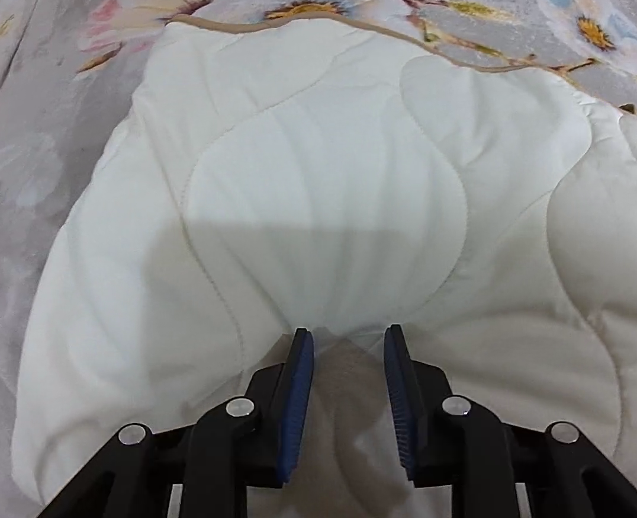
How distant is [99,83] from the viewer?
250 millimetres

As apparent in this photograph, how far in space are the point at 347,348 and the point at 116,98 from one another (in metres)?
0.261

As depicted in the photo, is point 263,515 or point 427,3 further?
point 427,3

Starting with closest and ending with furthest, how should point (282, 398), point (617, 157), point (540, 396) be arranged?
point (282, 398) → point (540, 396) → point (617, 157)

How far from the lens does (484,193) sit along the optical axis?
0.442ft

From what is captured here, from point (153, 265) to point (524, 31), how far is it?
0.358 metres

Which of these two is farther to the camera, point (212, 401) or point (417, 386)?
point (212, 401)

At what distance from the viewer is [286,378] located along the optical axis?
93 mm

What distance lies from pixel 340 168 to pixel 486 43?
22.9cm

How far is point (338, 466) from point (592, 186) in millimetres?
158

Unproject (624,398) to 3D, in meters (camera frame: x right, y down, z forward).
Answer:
(0.122, 0.059, 0.101)

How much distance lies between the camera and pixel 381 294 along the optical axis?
5.07 inches

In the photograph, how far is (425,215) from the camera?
0.435 feet

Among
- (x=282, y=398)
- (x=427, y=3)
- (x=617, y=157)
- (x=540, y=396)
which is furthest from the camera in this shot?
(x=427, y=3)

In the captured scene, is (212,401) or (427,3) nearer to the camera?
(212,401)

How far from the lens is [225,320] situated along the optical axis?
0.404 ft

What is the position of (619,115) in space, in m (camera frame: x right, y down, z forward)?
(0.184, -0.088, 0.155)

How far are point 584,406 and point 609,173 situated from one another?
0.362ft

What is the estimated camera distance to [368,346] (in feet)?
0.411

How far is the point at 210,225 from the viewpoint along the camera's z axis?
0.420 feet

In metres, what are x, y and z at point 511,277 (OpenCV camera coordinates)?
(0.073, 0.007, 0.125)

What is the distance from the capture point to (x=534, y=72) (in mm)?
164

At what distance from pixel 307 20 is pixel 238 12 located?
0.591 feet
